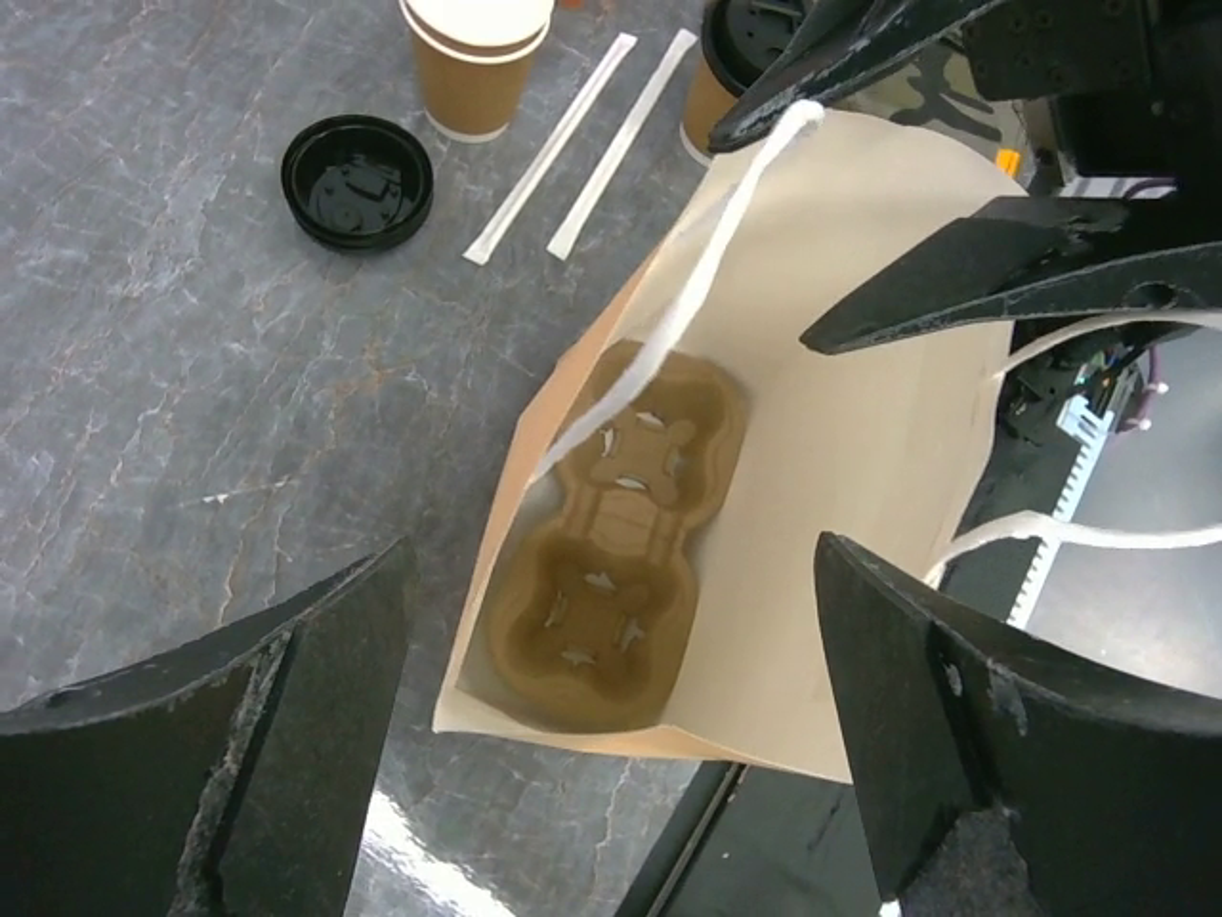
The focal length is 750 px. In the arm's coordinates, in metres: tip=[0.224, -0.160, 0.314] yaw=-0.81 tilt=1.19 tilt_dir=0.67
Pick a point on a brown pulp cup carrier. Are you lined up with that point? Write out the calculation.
Brown pulp cup carrier: pixel (592, 606)
Going straight down, the gripper lands at: (511, 640)
Offset right in the image ≈ 0.050 m
Offset up in the image ≈ 0.022 m
Image right, in the arm's axes = (cos(yaw), sin(yaw)) = (cos(-0.81), sin(-0.81)) = (0.689, -0.724)
Image up, in the arm's axes = (-sin(yaw), cos(yaw)) = (0.724, 0.689)
Move = offset right × image right + offset up × image up = 0.050 × (0.689, -0.724) + 0.022 × (0.724, 0.689) = (0.050, -0.021) m
Goal = tip + move = (0.224, -0.160) + (0.050, -0.021) = (0.274, -0.181) m
Distance to move = √(0.050² + (-0.021)²) = 0.054 m
Lined up (within 0.02 m)? 0.054 ≥ 0.02, so no
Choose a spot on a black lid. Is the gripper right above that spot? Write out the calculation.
Black lid: pixel (354, 170)
Going straight down, the gripper lands at: (511, 640)
Offset right in the image ≈ -0.110 m
Offset up in the image ≈ 0.291 m
Image right, in the arm's axes = (cos(yaw), sin(yaw)) = (cos(-0.81), sin(-0.81)) = (0.689, -0.724)
Image up, in the arm's axes = (-sin(yaw), cos(yaw)) = (0.724, 0.689)
Move = offset right × image right + offset up × image up = -0.110 × (0.689, -0.724) + 0.291 × (0.724, 0.689) = (0.135, 0.280) m
Goal = tip + move = (0.224, -0.160) + (0.135, 0.280) = (0.359, 0.120) m
Distance to move = √(0.135² + 0.280²) = 0.311 m
Lined up (within 0.02 m)? 0.311 ≥ 0.02, so no
